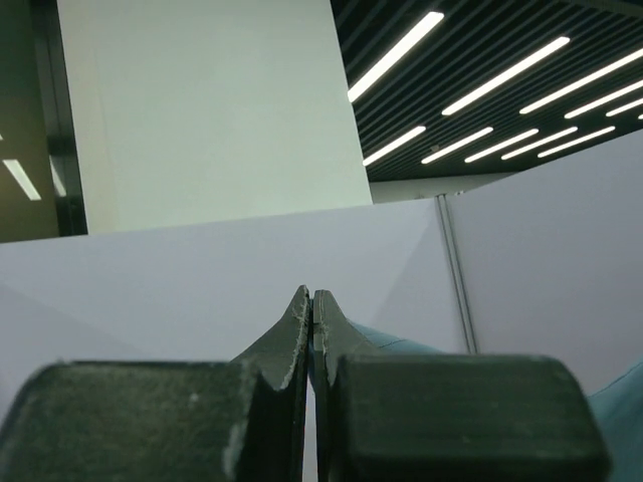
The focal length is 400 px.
From where the picture was taken, the surface at <574, 343> is about 938 mm away.
In camera coordinates, the surface at <477, 246> has a depth of 1160 mm.
The surface at <52, 320> lies at roughly 731 mm from the camera.
As the crow flies, the surface at <101, 30> to the surface at <343, 182> is 788 mm.
From the camera's viewpoint, the closer of the surface at <101, 30> and the surface at <343, 182> is the surface at <101, 30>.
When the surface at <44, 384> and the surface at <228, 281> are compared by distance to the camera, the closer is the surface at <44, 384>.
The estimated distance from the surface at <477, 246> to the surface at <44, 384> is 1226 mm.
